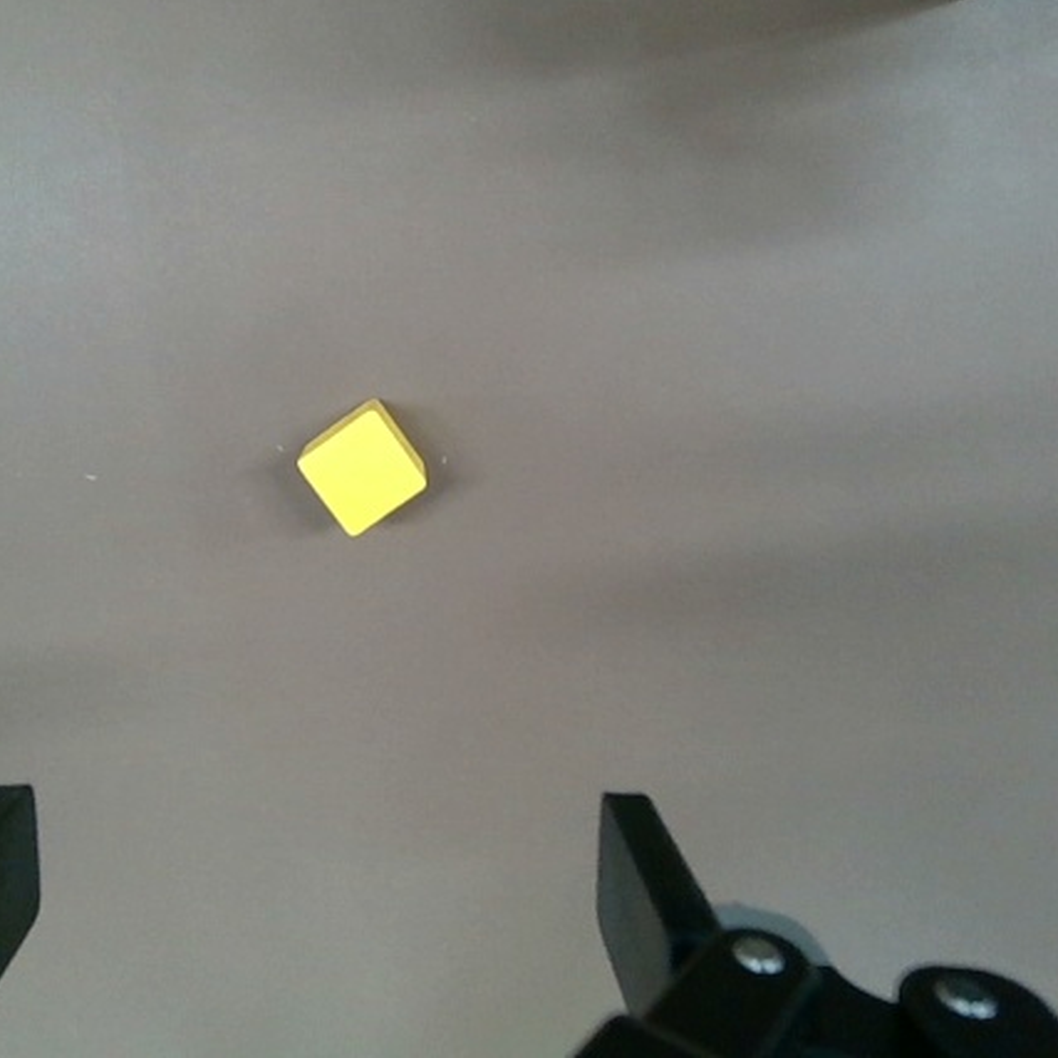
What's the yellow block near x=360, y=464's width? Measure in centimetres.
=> Probably around 5.3 cm.
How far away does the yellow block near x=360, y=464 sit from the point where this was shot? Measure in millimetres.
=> It's about 485 mm away.
